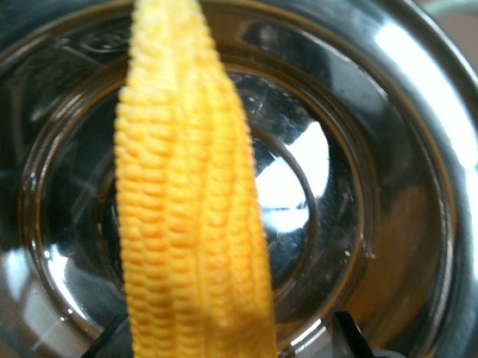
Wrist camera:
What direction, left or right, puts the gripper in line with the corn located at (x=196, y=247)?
left
